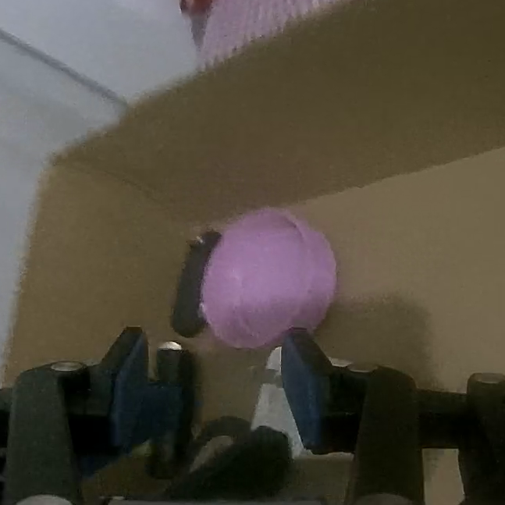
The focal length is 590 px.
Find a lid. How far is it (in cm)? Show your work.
Pixel: (269, 286)
Edges: (268, 209), (268, 346)
Size in the image = 346 − 209 = 137 px
Actual size ≈ 6.7 cm
Distance from the camera = focal length × actual size ÷ size in the image = 590 × 6.7 ÷ 137 = 28.9 cm
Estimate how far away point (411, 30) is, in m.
0.176
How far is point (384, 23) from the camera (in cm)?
17.6
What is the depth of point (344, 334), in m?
0.257
